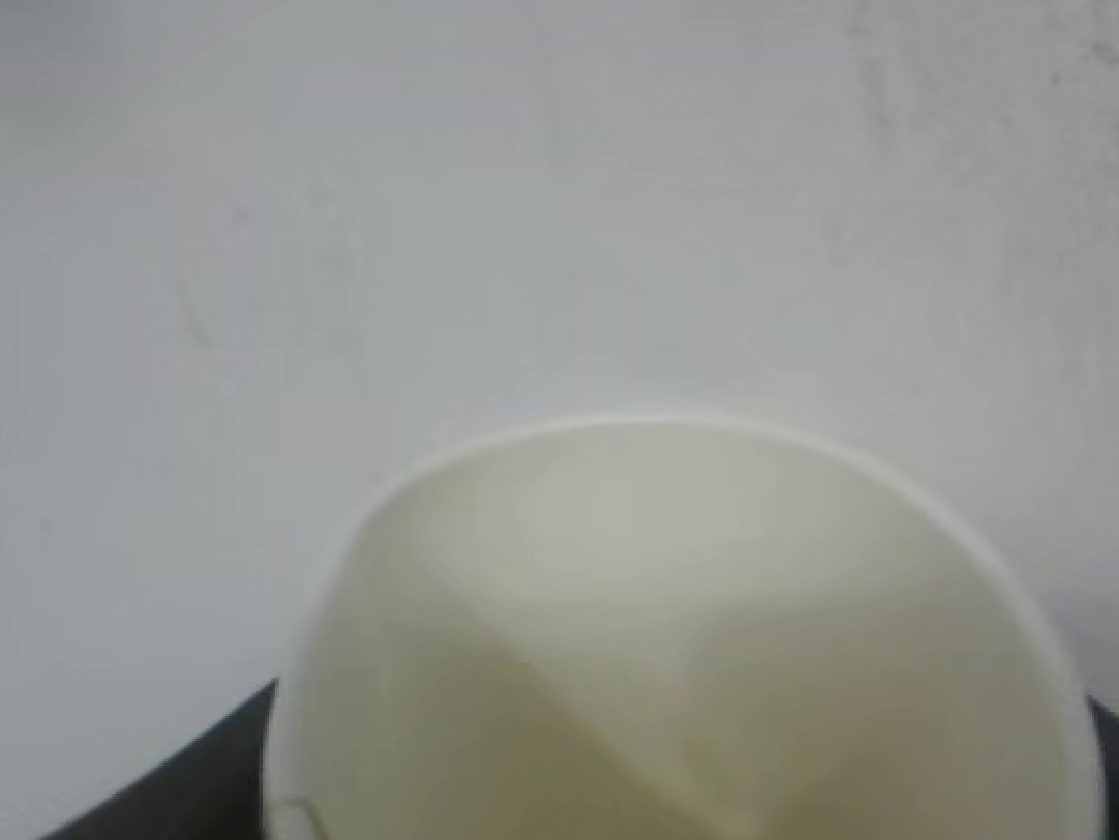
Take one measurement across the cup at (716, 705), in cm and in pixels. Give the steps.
Actual span ≈ 7.7 cm
Edge pixels: (276, 705), (1084, 705)
Apparent span = 1084 - 276 = 808 px
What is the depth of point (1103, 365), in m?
0.14
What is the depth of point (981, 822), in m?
0.11
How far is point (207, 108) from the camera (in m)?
0.16
